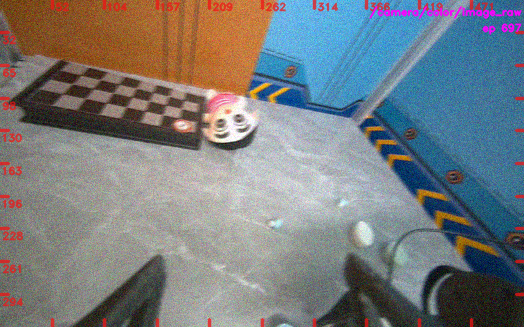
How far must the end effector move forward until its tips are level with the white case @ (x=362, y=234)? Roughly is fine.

9 inches

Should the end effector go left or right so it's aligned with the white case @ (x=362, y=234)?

Right

